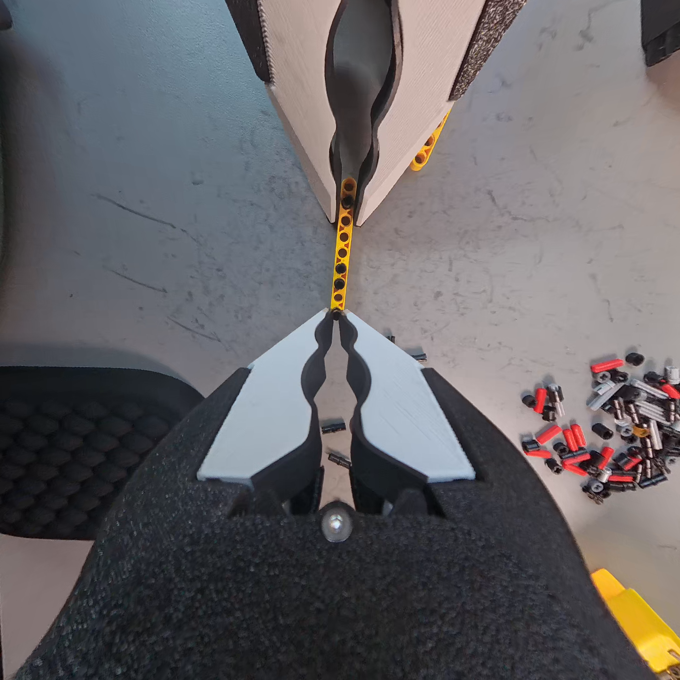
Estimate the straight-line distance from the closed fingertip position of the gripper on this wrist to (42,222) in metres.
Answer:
0.171

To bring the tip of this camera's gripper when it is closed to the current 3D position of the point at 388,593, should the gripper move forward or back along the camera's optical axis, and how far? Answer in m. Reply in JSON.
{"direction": "back", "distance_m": 0.109}

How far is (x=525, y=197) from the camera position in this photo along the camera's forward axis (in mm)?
149

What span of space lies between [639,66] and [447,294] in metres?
0.130

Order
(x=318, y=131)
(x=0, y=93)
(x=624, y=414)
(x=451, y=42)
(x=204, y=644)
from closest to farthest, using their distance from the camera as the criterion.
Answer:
(x=204, y=644) < (x=451, y=42) < (x=318, y=131) < (x=0, y=93) < (x=624, y=414)

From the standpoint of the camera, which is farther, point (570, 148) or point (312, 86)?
point (570, 148)

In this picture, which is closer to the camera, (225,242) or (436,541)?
(436,541)

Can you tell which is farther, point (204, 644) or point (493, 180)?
point (493, 180)

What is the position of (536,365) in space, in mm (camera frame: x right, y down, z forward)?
(121, 16, 176)

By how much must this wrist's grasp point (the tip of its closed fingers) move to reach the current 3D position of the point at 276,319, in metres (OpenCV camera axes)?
(-0.038, 0.002, 0.019)

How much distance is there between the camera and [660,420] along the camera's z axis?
180 millimetres

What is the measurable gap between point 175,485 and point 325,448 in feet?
0.476

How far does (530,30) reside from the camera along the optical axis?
12.9 centimetres

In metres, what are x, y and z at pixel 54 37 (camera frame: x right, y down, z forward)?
(-0.133, -0.141, 0.133)

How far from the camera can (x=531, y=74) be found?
0.134 metres

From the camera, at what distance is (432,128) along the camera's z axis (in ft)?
0.344

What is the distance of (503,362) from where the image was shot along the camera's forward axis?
0.577 feet

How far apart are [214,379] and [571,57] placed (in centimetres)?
24.9

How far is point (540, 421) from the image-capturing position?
0.187 meters

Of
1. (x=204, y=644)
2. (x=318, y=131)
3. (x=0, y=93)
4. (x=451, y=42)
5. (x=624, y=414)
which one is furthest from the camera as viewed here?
(x=624, y=414)

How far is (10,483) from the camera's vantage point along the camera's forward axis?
185mm

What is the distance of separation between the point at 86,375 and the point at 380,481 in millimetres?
194

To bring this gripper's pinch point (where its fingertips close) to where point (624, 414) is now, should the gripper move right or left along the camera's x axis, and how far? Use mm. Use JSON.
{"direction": "right", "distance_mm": 181}

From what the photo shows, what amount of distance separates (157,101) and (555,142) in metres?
0.198

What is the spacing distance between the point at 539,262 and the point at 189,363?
8.48 inches

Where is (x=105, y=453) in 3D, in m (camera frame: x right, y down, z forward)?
(-0.147, 0.071, 0.178)

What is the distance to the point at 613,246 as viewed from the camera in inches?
6.11
